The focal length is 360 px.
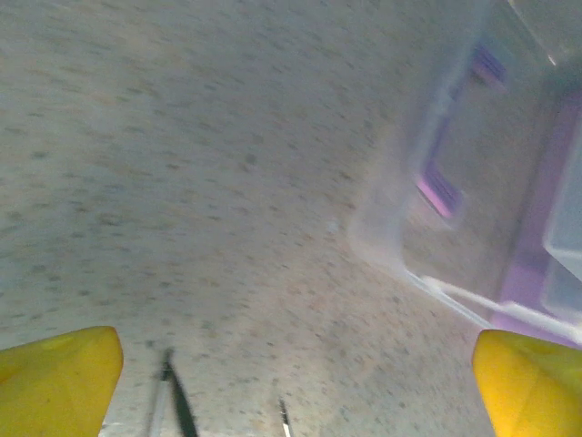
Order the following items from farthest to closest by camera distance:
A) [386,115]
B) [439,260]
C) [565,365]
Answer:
[439,260], [386,115], [565,365]

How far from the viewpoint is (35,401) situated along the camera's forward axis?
65mm

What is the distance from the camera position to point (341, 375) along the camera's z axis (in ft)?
0.720

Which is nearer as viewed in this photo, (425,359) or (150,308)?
(150,308)

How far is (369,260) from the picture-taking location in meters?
0.229

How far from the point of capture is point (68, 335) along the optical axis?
85 mm

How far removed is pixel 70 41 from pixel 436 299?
267 mm

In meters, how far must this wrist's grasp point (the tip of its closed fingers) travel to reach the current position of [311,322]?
0.120

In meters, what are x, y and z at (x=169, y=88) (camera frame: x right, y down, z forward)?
(-0.059, -0.063, 0.172)

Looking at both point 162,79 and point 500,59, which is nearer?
point 162,79

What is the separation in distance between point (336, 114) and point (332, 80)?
0.067 feet

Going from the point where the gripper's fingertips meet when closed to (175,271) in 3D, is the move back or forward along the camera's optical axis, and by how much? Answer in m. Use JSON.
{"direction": "forward", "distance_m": 0.080}

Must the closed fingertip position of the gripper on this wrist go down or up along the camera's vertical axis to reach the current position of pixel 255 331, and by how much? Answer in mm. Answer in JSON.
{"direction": "down", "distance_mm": 28}

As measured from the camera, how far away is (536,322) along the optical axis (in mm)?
182

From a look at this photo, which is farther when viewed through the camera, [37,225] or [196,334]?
[196,334]

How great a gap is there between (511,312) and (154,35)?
23.0 centimetres

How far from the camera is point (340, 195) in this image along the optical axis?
0.219 m

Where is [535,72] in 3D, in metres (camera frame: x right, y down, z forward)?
(0.220, -0.131, 0.315)

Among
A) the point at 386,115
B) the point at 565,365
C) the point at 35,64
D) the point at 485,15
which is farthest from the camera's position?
the point at 485,15

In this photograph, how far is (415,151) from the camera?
0.809 feet

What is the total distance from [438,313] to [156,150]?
221mm

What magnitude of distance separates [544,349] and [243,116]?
162 millimetres

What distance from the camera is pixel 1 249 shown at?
5.58 inches

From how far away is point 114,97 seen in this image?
0.160 metres

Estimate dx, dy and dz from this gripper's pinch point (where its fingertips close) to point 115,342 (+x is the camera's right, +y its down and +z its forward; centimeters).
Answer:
(-4.7, -0.1, -0.1)

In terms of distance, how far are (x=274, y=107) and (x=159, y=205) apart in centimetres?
8.2

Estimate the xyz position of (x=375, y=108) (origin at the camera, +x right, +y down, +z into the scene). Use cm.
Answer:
(5.5, -7.1, 23.1)
